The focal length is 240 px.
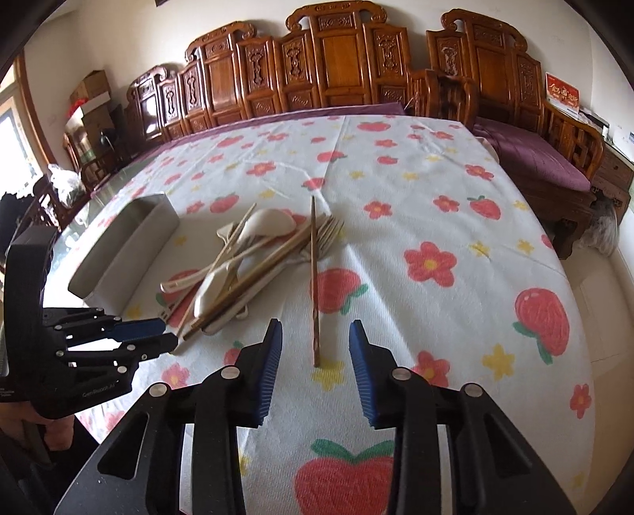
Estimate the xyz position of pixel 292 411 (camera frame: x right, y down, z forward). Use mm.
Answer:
(-17, 106, 157)

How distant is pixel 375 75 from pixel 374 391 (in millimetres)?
1328

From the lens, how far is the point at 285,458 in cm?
13.3

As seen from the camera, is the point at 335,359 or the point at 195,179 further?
the point at 195,179

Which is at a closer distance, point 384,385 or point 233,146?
point 384,385

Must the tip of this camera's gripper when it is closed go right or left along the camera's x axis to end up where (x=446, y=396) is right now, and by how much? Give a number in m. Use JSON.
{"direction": "right", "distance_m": 0.042}

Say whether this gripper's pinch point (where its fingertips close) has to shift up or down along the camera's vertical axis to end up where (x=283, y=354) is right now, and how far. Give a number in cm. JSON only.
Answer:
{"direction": "down", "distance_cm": 3.4}

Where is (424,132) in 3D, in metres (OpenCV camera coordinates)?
(0.245, -0.303, 0.447)

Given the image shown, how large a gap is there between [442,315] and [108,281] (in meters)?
0.364

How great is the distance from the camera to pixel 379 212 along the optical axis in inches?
11.12

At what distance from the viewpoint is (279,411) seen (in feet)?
0.517

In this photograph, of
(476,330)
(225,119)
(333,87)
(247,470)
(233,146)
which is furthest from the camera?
(225,119)

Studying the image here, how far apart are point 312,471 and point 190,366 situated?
0.139 metres

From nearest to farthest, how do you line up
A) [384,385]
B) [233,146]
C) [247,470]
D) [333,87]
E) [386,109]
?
[384,385], [247,470], [233,146], [386,109], [333,87]

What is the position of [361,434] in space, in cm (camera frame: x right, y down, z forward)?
(3.2, 11.6, 13.8)

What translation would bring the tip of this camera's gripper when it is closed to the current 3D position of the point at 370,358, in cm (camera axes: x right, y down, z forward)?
(2.0, -0.1, -4.0)

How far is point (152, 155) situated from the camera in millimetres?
1212

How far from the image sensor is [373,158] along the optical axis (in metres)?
0.379

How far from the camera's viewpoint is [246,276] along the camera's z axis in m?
0.231

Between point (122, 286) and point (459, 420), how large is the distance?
349 millimetres

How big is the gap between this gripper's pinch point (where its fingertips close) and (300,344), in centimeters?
6.9

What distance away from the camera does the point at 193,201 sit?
0.384 meters

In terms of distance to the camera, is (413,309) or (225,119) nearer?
(413,309)

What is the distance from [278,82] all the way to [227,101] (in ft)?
1.128

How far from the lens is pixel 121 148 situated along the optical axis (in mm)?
1322

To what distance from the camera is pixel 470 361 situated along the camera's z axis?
6.08 inches

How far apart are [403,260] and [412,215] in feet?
0.241
